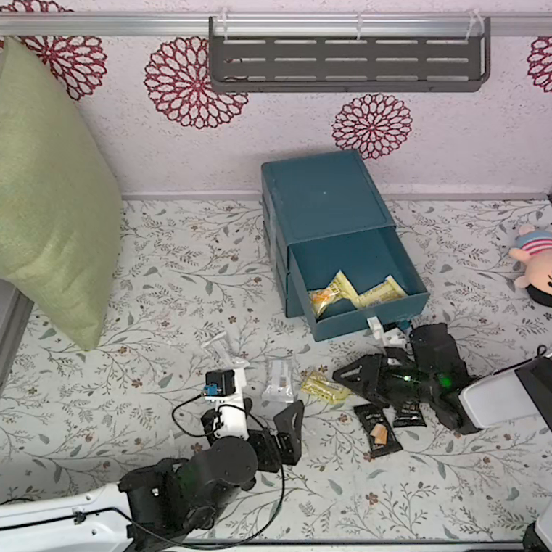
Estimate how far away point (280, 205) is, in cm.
92.1
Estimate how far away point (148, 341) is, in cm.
101.0
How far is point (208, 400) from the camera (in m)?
0.694
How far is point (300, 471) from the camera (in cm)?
85.5
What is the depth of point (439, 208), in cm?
123.8
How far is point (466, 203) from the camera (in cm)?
124.1
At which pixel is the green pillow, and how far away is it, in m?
(53, 229), 0.865 m
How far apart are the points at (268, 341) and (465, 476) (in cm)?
39.7
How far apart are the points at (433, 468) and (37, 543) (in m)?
0.597
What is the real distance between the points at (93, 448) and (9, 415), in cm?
16.5
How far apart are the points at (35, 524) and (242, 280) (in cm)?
64.9
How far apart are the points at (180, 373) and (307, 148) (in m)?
0.555
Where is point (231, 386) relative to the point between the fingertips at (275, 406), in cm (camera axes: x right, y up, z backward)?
-5.5, 5.4, 9.8
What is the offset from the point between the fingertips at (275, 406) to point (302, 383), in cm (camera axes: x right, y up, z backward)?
4.6, -0.2, -14.6
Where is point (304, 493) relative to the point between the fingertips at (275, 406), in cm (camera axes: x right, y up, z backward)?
4.5, -14.7, -4.1
